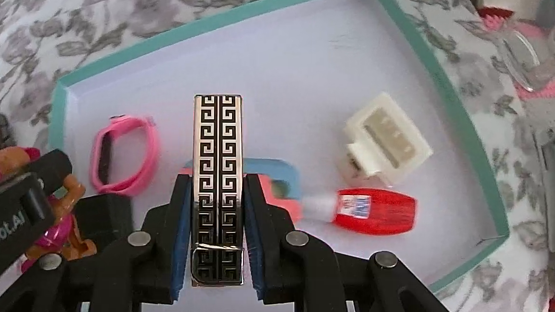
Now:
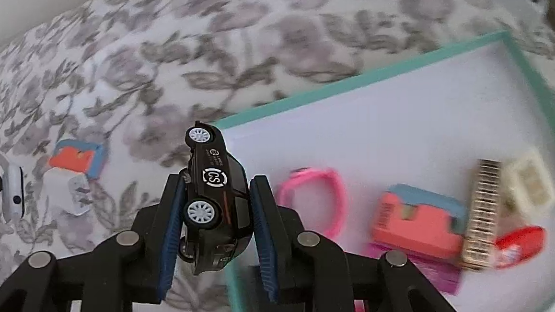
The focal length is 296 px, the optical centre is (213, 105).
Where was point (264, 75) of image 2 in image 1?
[115, 39]
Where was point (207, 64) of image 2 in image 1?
[75, 34]
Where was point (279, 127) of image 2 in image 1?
[114, 83]
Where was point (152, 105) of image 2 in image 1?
[30, 73]
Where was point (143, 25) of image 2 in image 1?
[37, 6]
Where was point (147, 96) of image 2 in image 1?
[28, 67]
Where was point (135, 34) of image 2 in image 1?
[30, 15]
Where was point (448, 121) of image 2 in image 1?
[284, 68]
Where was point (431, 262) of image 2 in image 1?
hidden
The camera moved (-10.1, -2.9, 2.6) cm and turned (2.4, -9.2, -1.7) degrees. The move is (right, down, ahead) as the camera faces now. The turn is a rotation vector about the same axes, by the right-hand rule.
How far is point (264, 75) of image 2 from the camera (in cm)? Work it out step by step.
In image 1: (115, 39)
Lens distortion: too large to triangulate
Depth: about 27.5 cm
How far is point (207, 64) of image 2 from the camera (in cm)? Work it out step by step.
In image 1: (75, 34)
Lens distortion: too large to triangulate
Depth: about 30.6 cm
